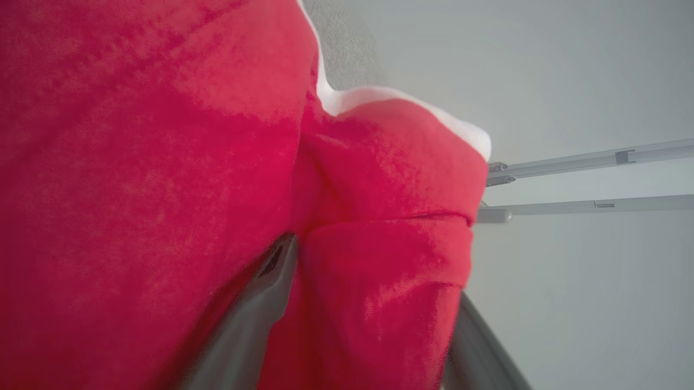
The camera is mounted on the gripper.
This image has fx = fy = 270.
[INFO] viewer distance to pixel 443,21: 457 millimeters.
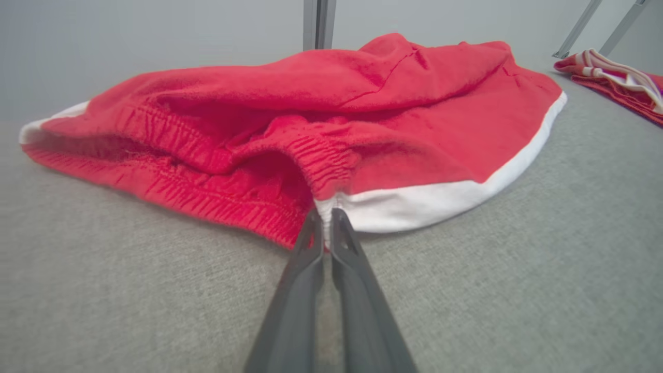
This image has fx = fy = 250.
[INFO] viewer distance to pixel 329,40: 538 millimeters.
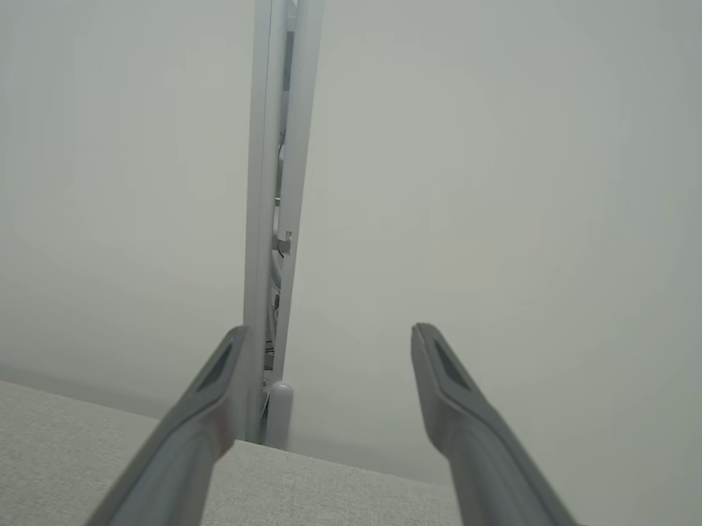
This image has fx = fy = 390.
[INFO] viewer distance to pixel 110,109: 493 millimeters.
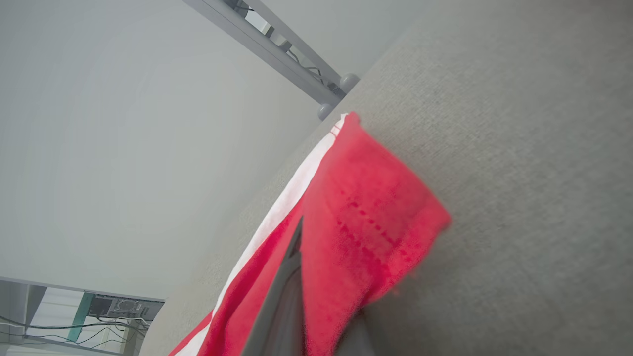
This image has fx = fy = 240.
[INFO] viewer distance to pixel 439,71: 168 millimeters.
